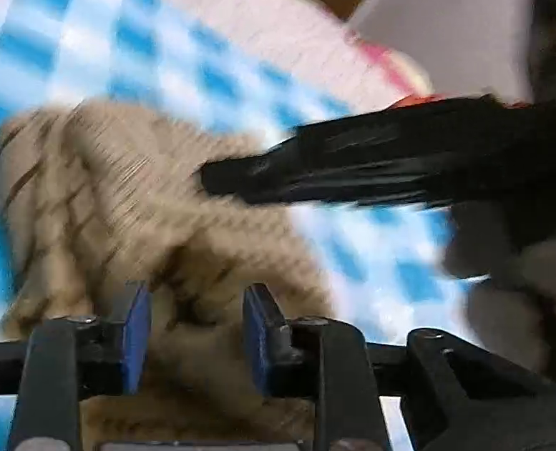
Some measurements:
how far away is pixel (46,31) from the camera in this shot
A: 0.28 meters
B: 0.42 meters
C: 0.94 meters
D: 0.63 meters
B
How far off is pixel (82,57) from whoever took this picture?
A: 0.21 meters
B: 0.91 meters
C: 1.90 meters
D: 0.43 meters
D
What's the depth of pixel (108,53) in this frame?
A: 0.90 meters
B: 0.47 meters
B
